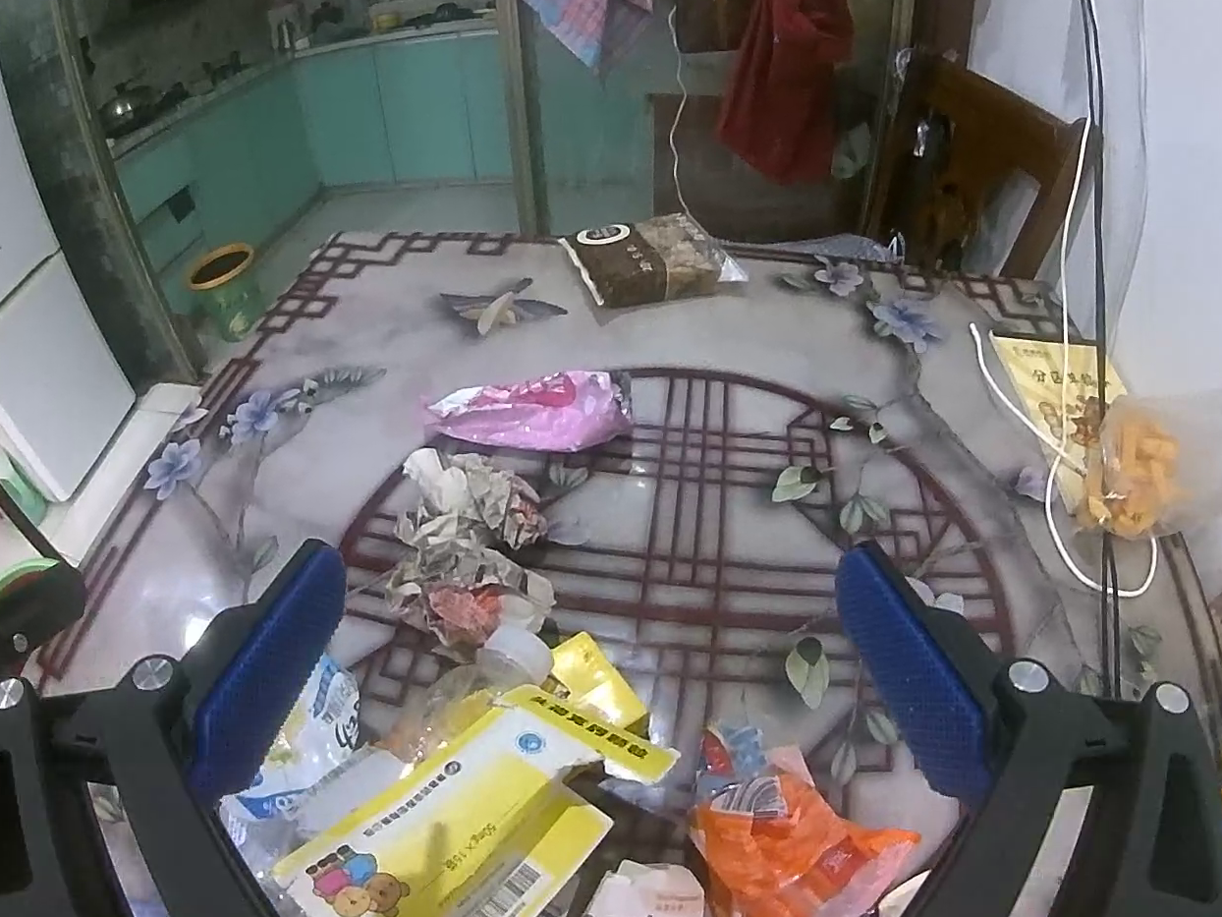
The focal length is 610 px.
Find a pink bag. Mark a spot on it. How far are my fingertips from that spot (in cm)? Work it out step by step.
Where the fingertips would meet: pixel (597, 546), depth ≈ 12.9 cm
Pink bag: pixel (532, 412), depth ≈ 42.5 cm
Ahead = object depth - fingertip depth = 42.5 - 12.9 = 29.6 cm
Right of the fingertips ≈ -4.3 cm
Down from the fingertips ≈ -1.4 cm
Distance = sqrt(ahead^2 + right^2 + down^2) = sqrt(29.6^2 + (-4.3)^2 + (-1.4)^2) = 29.9 cm
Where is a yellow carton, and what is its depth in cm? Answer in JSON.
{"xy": [454, 830], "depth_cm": 15.2}
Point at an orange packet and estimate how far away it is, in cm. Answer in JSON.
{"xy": [788, 849], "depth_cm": 17.8}
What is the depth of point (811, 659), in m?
0.298
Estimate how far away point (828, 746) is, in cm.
25.7
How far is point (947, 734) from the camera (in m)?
0.064
